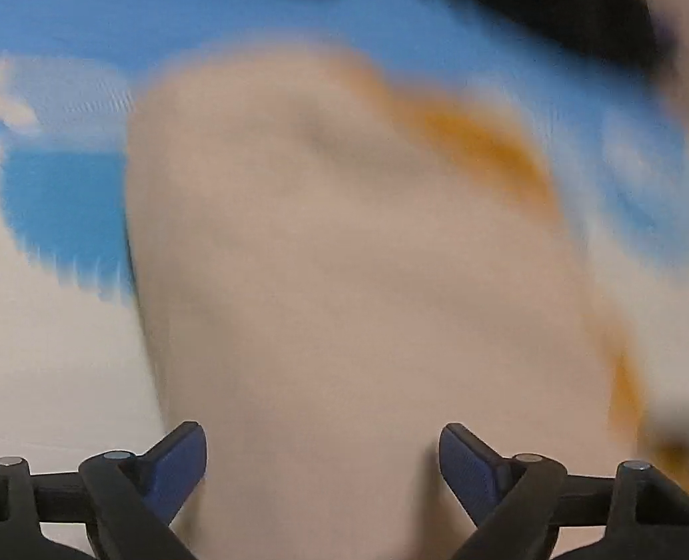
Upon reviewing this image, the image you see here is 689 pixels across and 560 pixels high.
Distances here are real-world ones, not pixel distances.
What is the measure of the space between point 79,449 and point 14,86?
1.191 feet

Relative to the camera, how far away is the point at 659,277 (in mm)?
514

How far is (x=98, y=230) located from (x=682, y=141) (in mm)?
1176

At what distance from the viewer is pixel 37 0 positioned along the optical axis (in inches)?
19.16

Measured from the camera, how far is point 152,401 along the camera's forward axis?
0.233 m

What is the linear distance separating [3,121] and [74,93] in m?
0.075

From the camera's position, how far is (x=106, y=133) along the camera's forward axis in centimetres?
36.3

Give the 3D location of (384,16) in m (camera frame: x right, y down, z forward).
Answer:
(0.069, -0.443, 0.747)

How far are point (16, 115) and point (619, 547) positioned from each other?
0.471m

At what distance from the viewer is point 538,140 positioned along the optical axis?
617 mm

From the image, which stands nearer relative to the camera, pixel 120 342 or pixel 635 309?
pixel 120 342

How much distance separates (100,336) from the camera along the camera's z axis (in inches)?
9.88

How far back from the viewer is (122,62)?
0.438 m

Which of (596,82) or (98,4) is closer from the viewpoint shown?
(98,4)

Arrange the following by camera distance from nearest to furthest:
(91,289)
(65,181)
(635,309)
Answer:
1. (91,289)
2. (65,181)
3. (635,309)

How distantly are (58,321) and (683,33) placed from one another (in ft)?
5.872

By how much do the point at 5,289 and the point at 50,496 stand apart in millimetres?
232

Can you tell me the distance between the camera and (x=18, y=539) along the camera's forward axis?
57 mm

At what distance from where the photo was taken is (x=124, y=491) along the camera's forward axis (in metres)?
0.078

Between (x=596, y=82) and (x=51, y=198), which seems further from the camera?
(x=596, y=82)

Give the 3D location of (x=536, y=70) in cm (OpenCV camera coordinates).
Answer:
(37.6, -41.2, 85.6)

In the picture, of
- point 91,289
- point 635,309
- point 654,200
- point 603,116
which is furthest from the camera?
point 603,116

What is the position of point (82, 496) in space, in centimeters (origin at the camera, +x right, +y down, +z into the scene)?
(-4.9, 4.0, 7.6)
